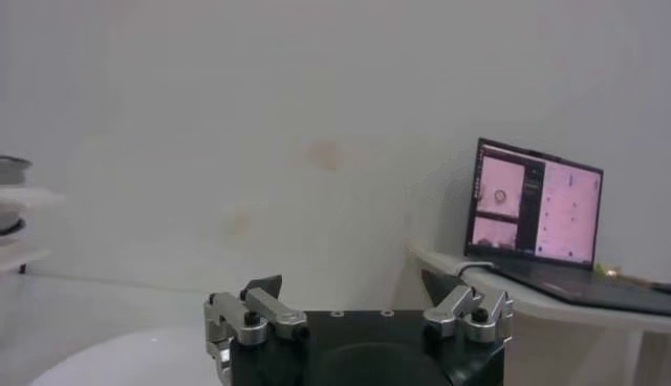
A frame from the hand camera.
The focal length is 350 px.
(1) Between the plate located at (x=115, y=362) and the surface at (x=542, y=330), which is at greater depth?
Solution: The surface at (x=542, y=330).
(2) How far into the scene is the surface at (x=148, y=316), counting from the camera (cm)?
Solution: 55.2 cm.
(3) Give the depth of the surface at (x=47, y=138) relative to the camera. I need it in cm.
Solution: 63.8 cm.
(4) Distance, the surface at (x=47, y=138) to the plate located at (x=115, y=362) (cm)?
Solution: 48.1 cm.
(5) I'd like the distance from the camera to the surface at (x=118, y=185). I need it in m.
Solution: 0.663 m.
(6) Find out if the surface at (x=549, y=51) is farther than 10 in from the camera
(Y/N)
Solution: Y.
